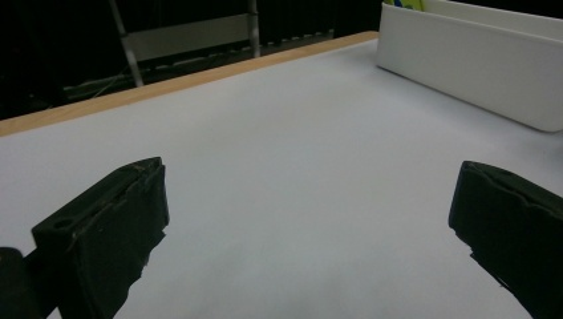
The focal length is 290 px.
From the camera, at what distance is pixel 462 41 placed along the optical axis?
351mm

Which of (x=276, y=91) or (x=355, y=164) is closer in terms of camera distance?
(x=355, y=164)

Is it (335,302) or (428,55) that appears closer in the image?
(335,302)

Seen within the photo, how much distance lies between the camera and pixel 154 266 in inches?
7.87

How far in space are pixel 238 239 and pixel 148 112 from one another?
23.9 cm

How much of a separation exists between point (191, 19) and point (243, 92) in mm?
1780

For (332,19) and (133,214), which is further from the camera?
(332,19)

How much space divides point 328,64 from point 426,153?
25.8 centimetres

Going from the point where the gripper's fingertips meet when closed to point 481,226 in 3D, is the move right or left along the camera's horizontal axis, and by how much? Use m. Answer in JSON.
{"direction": "right", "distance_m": 0.045}

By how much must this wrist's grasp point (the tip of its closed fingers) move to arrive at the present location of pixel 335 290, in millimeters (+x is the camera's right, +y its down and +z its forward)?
(25, 77, 73)

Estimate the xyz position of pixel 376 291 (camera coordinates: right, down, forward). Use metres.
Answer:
(0.061, 0.085, 0.186)

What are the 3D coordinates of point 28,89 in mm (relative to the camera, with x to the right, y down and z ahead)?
(-1326, -368, 1499)

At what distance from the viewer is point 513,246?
0.228 ft

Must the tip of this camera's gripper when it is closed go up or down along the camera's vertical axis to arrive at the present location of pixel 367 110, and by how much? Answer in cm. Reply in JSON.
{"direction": "up", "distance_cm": 7.0}

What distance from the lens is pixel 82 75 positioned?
1855 mm

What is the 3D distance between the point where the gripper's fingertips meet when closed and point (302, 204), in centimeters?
13.5

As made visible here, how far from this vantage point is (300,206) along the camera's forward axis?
242 millimetres

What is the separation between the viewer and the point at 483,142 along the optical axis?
1.022 feet

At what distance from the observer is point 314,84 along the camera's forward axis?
1.406ft

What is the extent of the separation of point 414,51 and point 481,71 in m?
0.09

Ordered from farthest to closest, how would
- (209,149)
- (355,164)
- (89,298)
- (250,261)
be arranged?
(209,149) > (355,164) > (250,261) > (89,298)

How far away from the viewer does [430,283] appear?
189mm

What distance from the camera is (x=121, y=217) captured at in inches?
2.60

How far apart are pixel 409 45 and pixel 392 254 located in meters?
0.33

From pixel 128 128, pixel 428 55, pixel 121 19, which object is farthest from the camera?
pixel 121 19

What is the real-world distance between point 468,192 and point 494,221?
10 mm

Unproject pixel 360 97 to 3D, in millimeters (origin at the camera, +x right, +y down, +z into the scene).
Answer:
(108, -85, 394)
